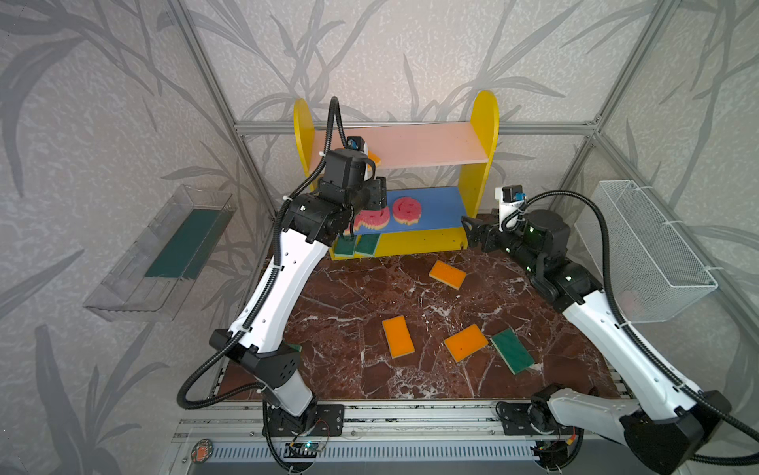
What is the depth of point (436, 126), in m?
0.976
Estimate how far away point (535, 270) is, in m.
0.542
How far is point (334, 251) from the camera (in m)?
1.073
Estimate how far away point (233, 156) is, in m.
1.000
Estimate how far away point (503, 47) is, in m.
0.810
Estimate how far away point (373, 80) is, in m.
0.875
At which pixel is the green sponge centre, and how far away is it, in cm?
(367, 246), 109.5 cm
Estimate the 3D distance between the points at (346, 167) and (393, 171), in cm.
68.3
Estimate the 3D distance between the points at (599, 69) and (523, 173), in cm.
39.2
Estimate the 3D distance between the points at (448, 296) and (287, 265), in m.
0.669
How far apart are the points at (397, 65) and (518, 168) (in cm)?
58.6
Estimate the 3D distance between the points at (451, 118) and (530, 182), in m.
0.439
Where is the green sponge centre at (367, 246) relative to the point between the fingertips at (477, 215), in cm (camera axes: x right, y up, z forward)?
-31.0, -8.8, 39.2
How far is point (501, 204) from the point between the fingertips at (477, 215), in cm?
11.1
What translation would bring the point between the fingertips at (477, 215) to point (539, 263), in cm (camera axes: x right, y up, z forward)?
6.9, -10.1, -16.9
